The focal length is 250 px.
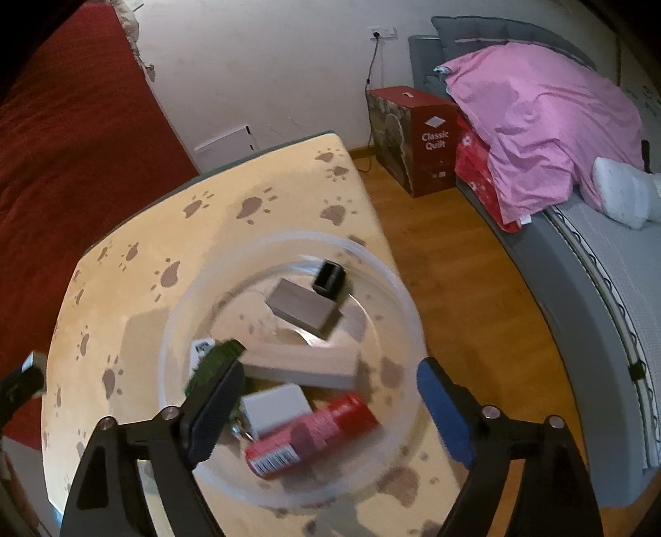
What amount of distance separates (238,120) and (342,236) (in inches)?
60.68

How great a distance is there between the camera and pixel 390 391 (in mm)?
176

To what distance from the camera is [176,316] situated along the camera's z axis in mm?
213

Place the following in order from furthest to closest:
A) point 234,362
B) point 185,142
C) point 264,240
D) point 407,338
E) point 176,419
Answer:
point 185,142 > point 264,240 > point 407,338 > point 234,362 > point 176,419

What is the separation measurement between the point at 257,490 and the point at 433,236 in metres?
1.178

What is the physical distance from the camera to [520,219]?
75.8 centimetres

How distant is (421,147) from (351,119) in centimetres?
59.4

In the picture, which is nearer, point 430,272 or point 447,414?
point 447,414

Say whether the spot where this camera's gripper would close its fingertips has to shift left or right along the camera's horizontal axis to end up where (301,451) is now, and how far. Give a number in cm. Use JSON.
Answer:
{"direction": "left", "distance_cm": 2.0}

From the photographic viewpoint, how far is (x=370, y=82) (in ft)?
3.784

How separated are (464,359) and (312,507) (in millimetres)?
821

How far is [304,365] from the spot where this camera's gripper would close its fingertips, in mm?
50

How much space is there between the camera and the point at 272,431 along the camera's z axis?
5.81 inches

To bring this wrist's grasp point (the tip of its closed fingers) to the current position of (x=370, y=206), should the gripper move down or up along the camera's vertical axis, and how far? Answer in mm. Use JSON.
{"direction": "up", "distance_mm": 134}

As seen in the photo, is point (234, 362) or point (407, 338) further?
point (407, 338)

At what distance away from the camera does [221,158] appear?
4.729 ft

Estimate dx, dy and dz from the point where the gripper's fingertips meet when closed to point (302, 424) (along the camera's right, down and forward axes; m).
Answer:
(-0.020, 0.048, 0.017)

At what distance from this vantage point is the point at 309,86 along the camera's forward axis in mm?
1148

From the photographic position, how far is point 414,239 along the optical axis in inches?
44.43

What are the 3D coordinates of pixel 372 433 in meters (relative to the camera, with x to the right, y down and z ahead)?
(0.029, 0.102, 0.161)

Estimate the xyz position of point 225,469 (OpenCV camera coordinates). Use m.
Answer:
(-0.089, 0.150, 0.162)

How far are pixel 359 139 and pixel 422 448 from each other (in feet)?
5.745

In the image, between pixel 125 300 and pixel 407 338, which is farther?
pixel 125 300

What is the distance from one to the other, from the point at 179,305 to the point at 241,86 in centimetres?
154.0

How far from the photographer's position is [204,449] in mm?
65

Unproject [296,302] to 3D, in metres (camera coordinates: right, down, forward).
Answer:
(-0.030, 0.009, 0.215)

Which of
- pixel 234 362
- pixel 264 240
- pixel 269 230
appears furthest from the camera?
pixel 269 230
